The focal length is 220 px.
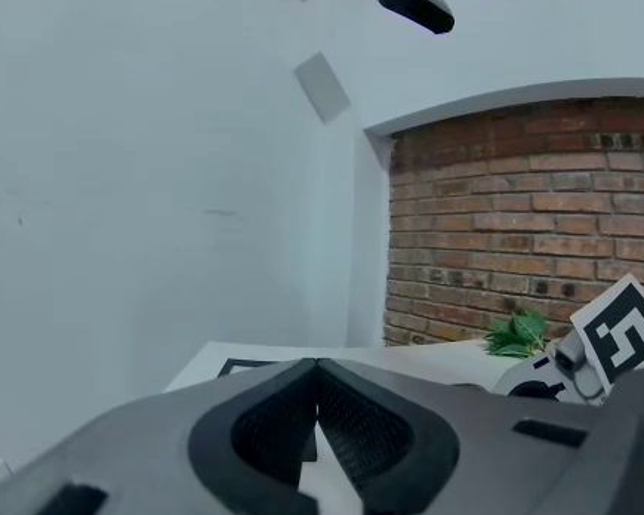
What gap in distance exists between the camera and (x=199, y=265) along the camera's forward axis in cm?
51.9

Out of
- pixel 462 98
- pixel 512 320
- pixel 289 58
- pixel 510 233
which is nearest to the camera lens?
pixel 512 320

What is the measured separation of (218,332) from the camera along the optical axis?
0.557 metres

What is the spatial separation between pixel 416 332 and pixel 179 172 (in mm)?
875

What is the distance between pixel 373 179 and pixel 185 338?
2.535ft

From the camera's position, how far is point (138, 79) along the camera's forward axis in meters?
0.351

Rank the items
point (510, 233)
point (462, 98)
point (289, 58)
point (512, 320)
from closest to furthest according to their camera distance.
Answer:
point (512, 320) → point (462, 98) → point (510, 233) → point (289, 58)

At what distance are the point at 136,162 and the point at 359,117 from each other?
2.300ft

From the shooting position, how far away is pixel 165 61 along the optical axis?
38.4cm

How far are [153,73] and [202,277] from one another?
21.72 inches

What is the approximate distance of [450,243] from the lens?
26.22 inches

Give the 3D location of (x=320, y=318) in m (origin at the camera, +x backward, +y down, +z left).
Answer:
(-0.782, 0.220, 0.005)

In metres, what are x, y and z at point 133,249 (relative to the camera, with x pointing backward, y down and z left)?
(-0.410, -0.015, 0.422)

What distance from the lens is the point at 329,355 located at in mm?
458

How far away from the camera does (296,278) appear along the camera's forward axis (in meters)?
0.739

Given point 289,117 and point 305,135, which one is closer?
point 289,117

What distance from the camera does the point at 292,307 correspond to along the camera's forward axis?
2.400 ft

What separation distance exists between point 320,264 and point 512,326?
23.26 inches

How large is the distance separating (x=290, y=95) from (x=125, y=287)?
0.774 metres

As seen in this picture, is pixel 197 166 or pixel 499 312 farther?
pixel 499 312

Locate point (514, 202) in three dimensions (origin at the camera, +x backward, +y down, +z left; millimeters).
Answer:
(-526, -156, -561)

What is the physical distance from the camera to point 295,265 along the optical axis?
0.730 m
